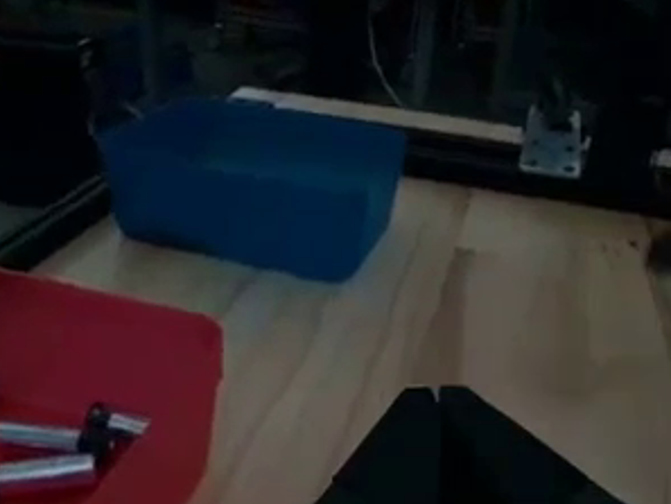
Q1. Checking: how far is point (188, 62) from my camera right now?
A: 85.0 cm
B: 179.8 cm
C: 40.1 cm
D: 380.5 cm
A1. D

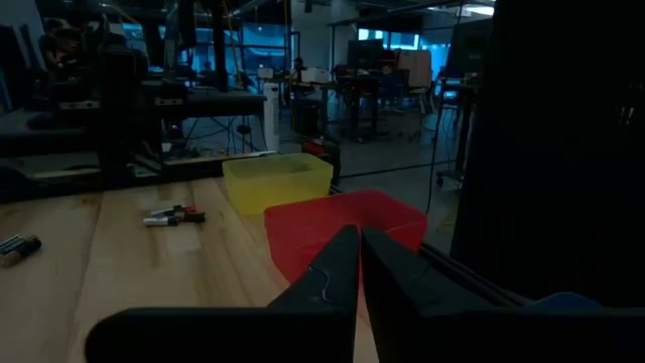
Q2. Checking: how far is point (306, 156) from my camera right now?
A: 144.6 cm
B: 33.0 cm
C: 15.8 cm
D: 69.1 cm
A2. D

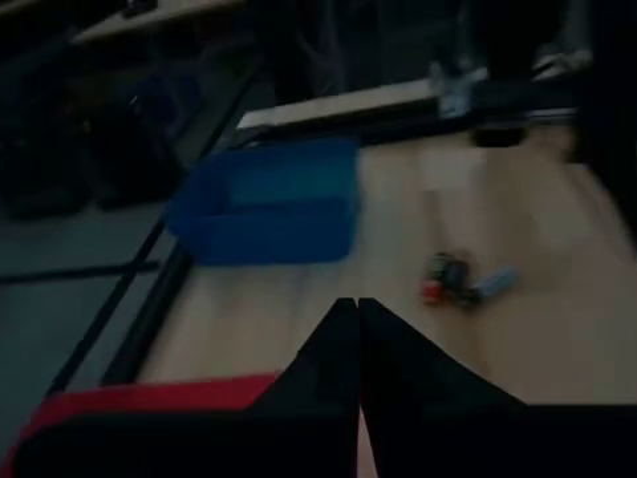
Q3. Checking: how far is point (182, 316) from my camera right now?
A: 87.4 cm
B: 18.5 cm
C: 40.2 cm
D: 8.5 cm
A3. C

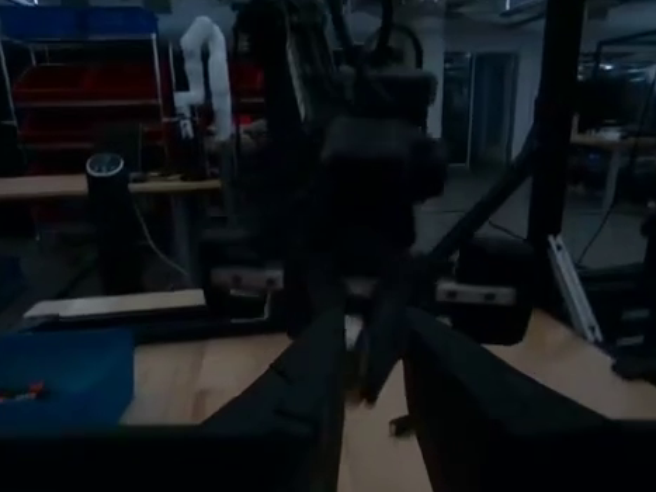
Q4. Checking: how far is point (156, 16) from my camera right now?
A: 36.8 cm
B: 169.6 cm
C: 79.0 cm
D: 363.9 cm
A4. D

